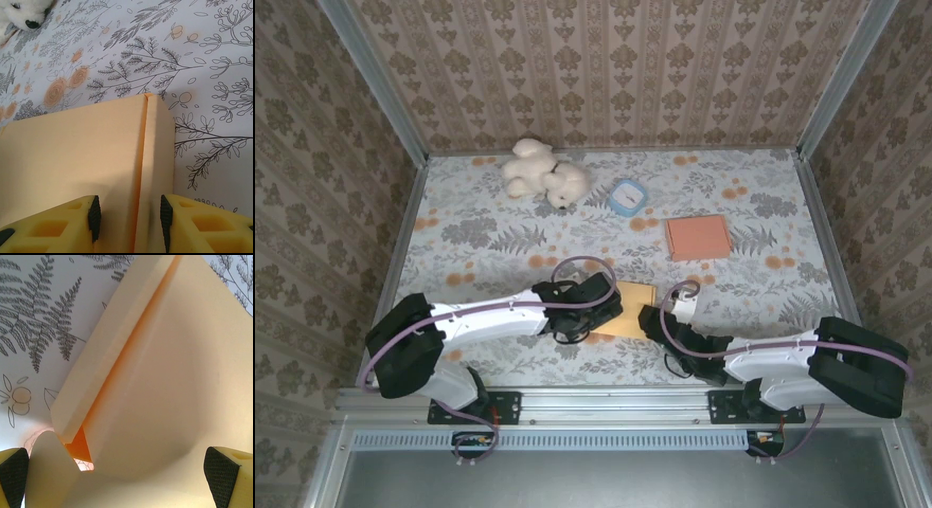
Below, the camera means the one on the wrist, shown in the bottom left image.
| the box located at (164, 386) camera distance (cm) | 9.9 |
| real distance the box located at (164, 386) to the point at (30, 292) (cm) | 8.9 |
| the point at (198, 361) range from camera (cm) | 10.7 |
| which nearer the point at (155, 328) vs the point at (36, 433) | point at (155, 328) |
